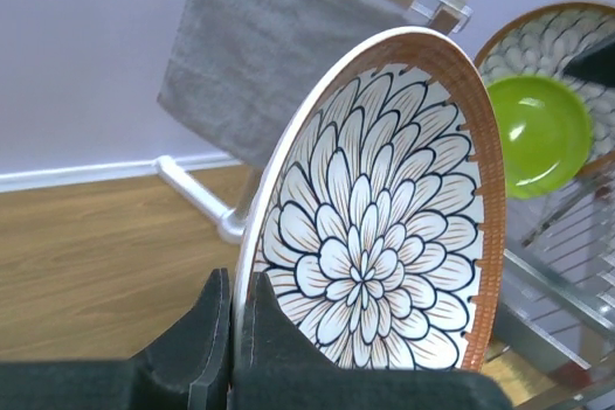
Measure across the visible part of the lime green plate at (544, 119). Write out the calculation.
True span ≈ 13.5 cm
Edge pixels: (534, 76), (555, 189)
Span in pixels = √((555 - 534)² + (189 - 76)²) = 115 px
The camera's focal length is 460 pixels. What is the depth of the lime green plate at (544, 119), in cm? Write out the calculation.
Depth = focal length · true span / span in pixels = 460 · 13.5 / 115 = 54.0 cm
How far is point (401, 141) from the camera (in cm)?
21.4
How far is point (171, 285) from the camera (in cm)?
68.6
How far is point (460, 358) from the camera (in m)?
0.252
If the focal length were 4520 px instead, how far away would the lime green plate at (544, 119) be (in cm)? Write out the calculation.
Depth = focal length · true span / span in pixels = 4520 · 13.5 / 115 = 530.6 cm
